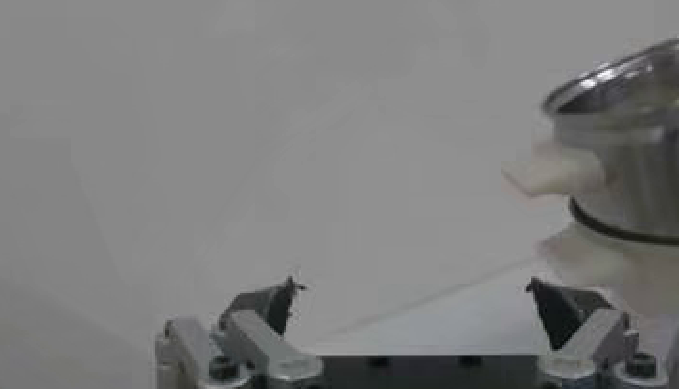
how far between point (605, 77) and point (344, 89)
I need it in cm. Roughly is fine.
30 cm

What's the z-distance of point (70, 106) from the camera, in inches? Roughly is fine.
26 in

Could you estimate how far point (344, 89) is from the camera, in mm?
678 mm

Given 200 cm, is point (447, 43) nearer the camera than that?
Yes

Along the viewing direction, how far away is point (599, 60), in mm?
699 mm

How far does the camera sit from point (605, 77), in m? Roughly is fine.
0.44 m

